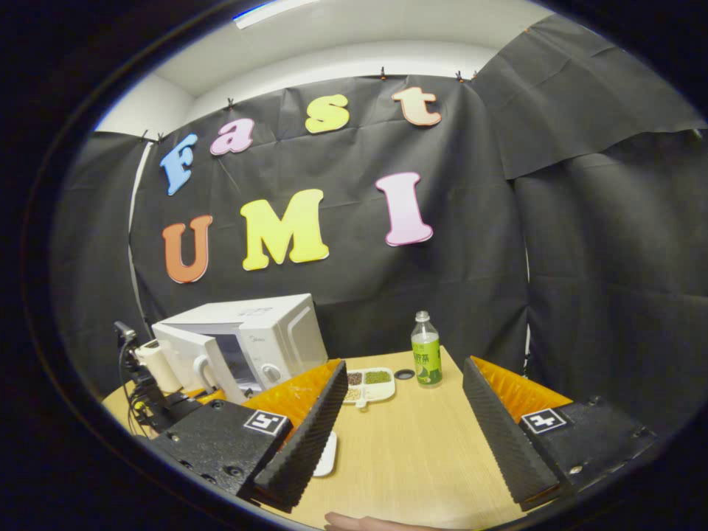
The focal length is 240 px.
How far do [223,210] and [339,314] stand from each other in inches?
28.40

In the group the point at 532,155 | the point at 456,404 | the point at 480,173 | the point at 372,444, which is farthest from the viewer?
the point at 480,173

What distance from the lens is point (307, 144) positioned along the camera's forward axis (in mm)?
880

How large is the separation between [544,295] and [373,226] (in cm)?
68.0

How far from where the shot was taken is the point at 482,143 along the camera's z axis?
2.405 ft

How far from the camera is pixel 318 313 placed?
86.3 cm

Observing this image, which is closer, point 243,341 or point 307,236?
point 243,341

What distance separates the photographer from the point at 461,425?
0.316 meters

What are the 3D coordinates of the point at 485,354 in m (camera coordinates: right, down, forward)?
(0.518, 0.414, 0.781)

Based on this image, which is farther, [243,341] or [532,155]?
[532,155]

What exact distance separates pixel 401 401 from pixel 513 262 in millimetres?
669

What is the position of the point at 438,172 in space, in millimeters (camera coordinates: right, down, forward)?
(305, -402, 786)

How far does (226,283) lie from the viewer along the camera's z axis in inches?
36.59

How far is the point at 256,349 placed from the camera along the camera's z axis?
17.27 inches

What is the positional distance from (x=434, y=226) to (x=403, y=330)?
0.454 metres

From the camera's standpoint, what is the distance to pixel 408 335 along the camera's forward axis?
833 millimetres

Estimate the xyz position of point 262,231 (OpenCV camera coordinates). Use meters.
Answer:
(-0.383, -0.155, 0.915)

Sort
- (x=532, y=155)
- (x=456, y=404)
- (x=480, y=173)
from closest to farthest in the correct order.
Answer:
(x=456, y=404), (x=532, y=155), (x=480, y=173)

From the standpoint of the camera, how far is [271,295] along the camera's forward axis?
3.019 ft

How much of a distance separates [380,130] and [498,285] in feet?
2.783

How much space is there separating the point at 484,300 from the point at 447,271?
0.192 m

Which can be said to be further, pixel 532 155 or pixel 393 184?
pixel 393 184

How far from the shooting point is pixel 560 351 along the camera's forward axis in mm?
509
